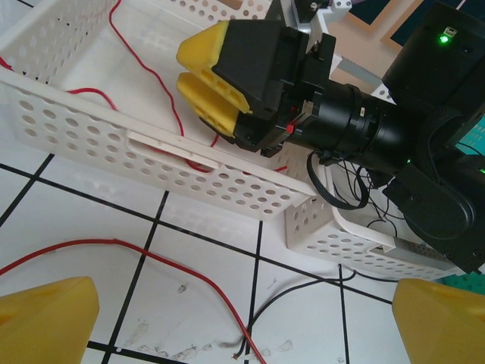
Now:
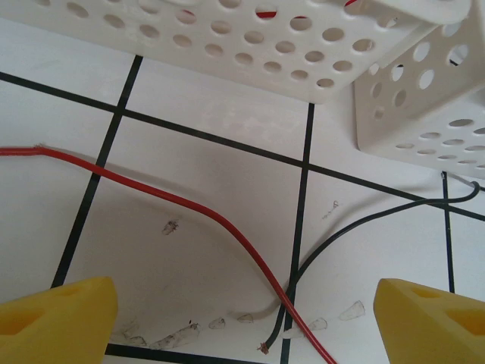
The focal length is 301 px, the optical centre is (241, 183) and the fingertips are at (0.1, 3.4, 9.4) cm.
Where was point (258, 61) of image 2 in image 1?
[233, 199]
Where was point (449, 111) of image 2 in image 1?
[325, 230]
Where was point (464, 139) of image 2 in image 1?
[338, 244]
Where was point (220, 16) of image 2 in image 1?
[218, 180]
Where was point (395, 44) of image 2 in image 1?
[298, 198]
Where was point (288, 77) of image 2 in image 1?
[248, 207]
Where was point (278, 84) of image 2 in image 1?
[243, 210]
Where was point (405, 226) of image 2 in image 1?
[314, 295]
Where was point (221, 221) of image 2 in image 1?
[213, 285]
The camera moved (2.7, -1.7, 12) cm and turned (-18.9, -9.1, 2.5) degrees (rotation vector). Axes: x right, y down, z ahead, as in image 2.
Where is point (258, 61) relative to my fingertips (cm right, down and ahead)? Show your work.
Same point in image 1: (233, 199)
Lens distortion: small
Without the rotation = (233, 199) rotated by (18.9, 9.1, -2.5) degrees = (281, 96)
Parallax in y = 96 - 61 = 35 px
Pixels from centre = 96 - 183 = -87 px
Depth = (focal length × move down - pixels from centre × move ahead) / parallax = (301 × (-1.7) - (-87) × 12) / 35 = (-511.7 - (-1044)) / 35 = 532.3 / 35 = 15.2 cm
Right of the camera = (x - centre x) × depth / focal length = (258 - 241) × 15.2 / 301 = 0.9 cm
Down from the camera = (y - centre y) × depth / focal length = (61 - 183) × 15.2 / 301 = -6.2 cm
Offset = (right, down, depth) - fingertips = (0.9, -6.2, 15.2) - (0.1, 3.4, 9.4) = (0.8, -9.6, 5.8) cm
Between the fingers? no
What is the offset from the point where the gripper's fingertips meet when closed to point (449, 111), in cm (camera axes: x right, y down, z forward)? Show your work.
Same point in image 1: (325, 230)
Lens distortion: small
Without the rotation = (325, 230) rotated by (18.9, 9.1, -2.5) degrees = (380, 124)
Parallax in x = 380 - 449 = -69 px
Pixels from centre = 380 - 241 = 139 px
Depth = (focal length × move right - pixels from centre × move ahead) / parallax = (301 × 2.7 - 139 × 12) / (-69) = (812.7 - 1668) / (-69) = -855.3 / (-69) = 12.4 cm
Right of the camera = (x - centre x) × depth / focal length = (449 - 241) × 12.4 / 301 = 8.6 cm
Down from the camera = (y - centre y) × depth / focal length = (111 - 183) × 12.4 / 301 = -3.0 cm
Offset = (right, down, depth) - fingertips = (8.6, -3.0, 12.4) - (0.1, 3.4, 9.4) = (8.5, -6.4, 3.0) cm
Between the fingers? no
